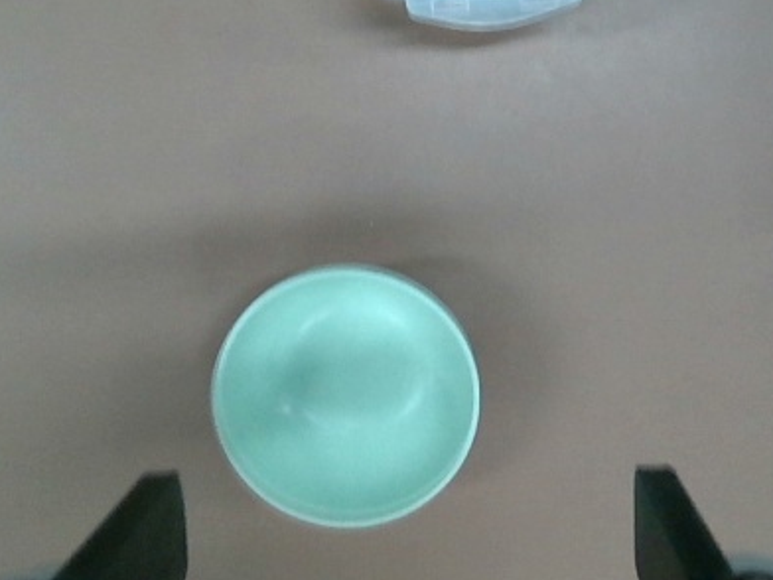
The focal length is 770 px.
how much further does the gripper need to advance to be level with the green bowl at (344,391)
Use a full sentence.
In the pointing direction, the distance still to close between the jaws and the green bowl is 258 mm.
So is the green bowl left of the fingers, or right of them? Use a full sentence.
To grasp the green bowl, the jaws have to slide left.
